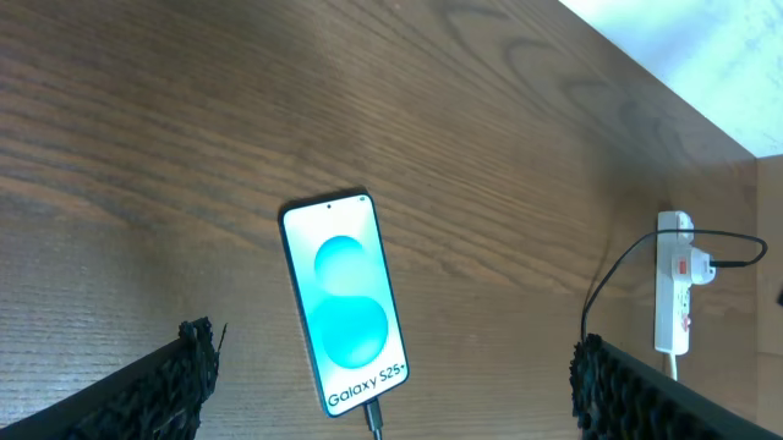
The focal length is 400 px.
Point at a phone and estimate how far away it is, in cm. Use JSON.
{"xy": [330, 231], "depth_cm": 29.3}
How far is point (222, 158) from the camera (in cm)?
26.2
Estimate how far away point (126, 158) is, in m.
0.233
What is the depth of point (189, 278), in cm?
24.8
